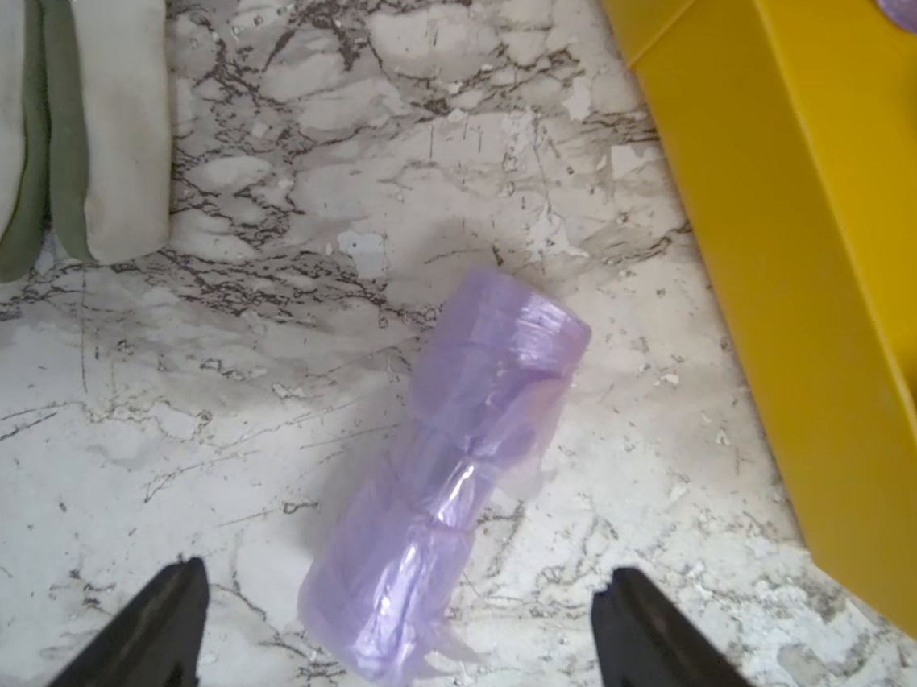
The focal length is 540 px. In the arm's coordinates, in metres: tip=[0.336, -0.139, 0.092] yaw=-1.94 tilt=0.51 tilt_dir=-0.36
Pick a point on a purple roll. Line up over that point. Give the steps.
Purple roll: at (497, 363)
Where the gripper would land: (396, 491)
Error right in the image ≈ 0.027 m
Error up in the image ≈ 0.032 m
Image right, in the arm's axes = (cos(yaw), sin(yaw)) = (cos(-1.94), sin(-1.94)) = (-0.361, -0.933)
Image up, in the arm's axes = (-sin(yaw), cos(yaw)) = (0.933, -0.361)
Move = error right · image right + error up · image up = 0.027 · (-0.361, -0.933) + 0.032 · (0.933, -0.361) = (0.020, -0.037) m
Goal = tip + move = (0.336, -0.139) + (0.020, -0.037) = (0.356, -0.176) m
Length of the move = √(0.020² + (-0.037)²) = 0.042 m
Lined up already (within 0.02 m)? 0.042 ≥ 0.02, so no
